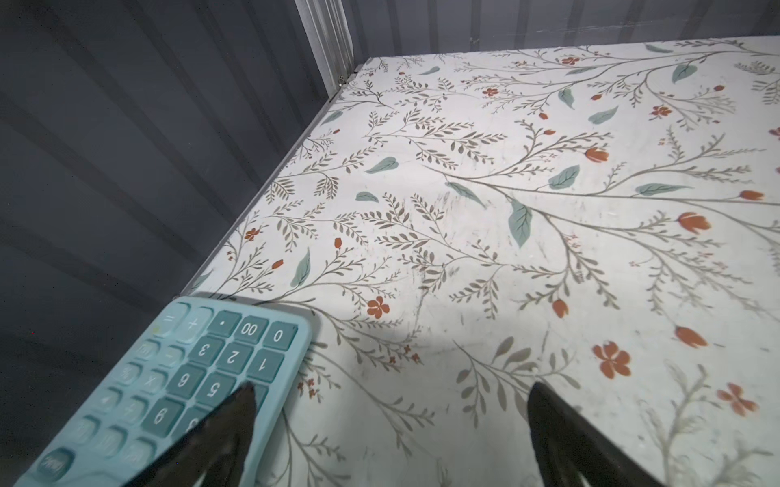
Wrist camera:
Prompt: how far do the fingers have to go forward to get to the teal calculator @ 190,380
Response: 45 mm.

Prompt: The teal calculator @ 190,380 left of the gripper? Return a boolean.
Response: True

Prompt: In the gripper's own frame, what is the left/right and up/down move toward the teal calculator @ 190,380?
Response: Left 111 mm; down 45 mm.

